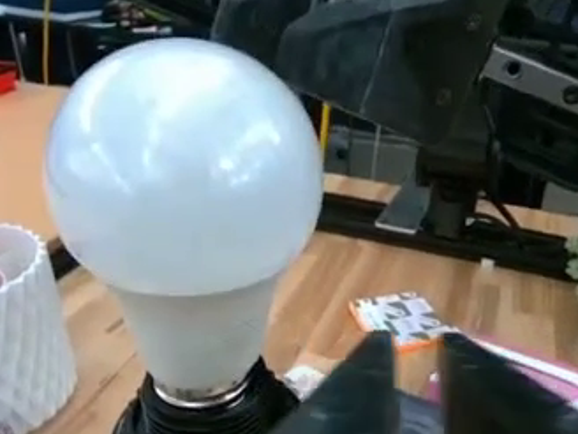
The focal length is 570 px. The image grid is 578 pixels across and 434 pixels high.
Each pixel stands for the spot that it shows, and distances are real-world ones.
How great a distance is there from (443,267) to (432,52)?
49.1 cm

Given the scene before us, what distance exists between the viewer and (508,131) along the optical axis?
0.637ft

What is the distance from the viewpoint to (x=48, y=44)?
215.1 centimetres

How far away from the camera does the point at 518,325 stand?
20.79 inches

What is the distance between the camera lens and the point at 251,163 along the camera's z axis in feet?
0.399

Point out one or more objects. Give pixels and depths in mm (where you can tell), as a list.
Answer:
- white lightbulb [185,184]: 117 mm
- black socket [196,417]

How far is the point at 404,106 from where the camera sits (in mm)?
171

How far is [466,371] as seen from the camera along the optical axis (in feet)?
0.266

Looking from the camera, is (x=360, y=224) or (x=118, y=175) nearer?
(x=118, y=175)

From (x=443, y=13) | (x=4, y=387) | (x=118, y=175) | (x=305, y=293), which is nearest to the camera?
(x=118, y=175)

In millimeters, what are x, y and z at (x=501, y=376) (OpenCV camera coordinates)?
(31, 23, 78)

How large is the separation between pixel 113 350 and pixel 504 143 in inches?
16.02

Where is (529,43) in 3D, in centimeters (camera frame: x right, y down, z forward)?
(7.9, -5.7, 18.2)

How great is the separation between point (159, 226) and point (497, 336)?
0.467 metres

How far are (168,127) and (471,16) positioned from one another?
98 mm

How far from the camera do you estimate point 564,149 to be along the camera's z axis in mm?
188

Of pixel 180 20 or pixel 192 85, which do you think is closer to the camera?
pixel 192 85

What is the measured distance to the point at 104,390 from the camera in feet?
1.501
